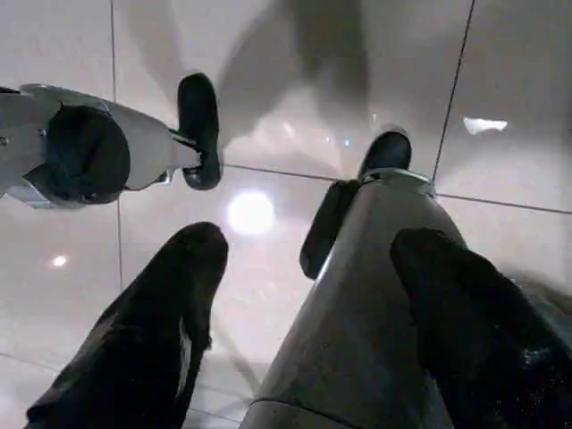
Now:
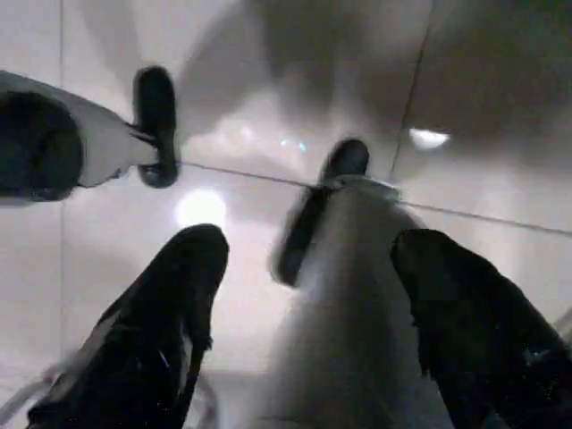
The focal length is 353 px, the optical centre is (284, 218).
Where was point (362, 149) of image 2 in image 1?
[402, 142]
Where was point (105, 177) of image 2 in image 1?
[151, 181]
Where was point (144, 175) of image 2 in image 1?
[187, 178]
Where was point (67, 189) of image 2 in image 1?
[116, 192]
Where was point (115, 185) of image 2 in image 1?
[164, 188]
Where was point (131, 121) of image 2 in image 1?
[176, 126]
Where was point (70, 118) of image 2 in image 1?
[118, 129]
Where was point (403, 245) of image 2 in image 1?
on the gripper
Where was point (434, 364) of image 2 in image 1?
on the gripper
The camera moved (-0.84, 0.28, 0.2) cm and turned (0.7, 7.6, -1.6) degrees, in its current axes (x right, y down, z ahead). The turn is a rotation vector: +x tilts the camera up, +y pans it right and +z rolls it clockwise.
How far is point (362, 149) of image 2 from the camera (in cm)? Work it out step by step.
In image 1: (402, 142)
Lens distortion: small
With the camera's turn undone = (402, 142) rotated by (-0.7, -7.6, 1.6) degrees = (354, 152)
Shift in x = 354 - 362 = -8 px, too small to triangulate
Depth by eye ≈ 51.9 cm
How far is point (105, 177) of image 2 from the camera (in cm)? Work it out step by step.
In image 1: (151, 181)
Lens distortion: small
With the camera's turn undone = (151, 181) rotated by (-0.7, -7.6, 1.6) degrees = (96, 179)
Shift in x = 96 - 105 = -9 px, too small to triangulate
Depth by eye ≈ 35.8 cm
